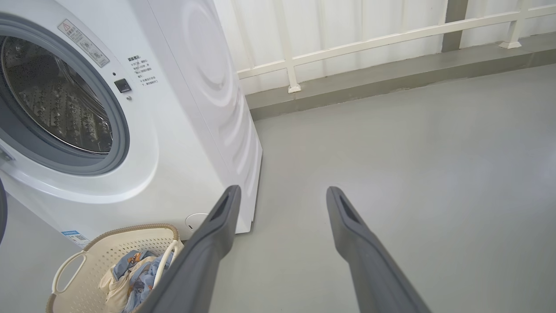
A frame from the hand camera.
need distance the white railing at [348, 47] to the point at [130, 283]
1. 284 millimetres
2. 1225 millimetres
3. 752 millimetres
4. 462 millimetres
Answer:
2
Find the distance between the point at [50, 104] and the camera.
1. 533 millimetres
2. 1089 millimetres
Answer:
1
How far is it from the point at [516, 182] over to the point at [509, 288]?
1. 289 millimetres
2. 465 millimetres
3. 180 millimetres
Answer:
1
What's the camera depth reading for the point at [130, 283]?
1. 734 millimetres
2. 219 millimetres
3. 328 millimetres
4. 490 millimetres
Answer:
4
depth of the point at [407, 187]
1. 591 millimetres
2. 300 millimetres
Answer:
1
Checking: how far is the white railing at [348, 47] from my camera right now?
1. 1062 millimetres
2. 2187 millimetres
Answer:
1
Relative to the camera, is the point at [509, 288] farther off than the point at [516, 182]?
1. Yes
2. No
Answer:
2
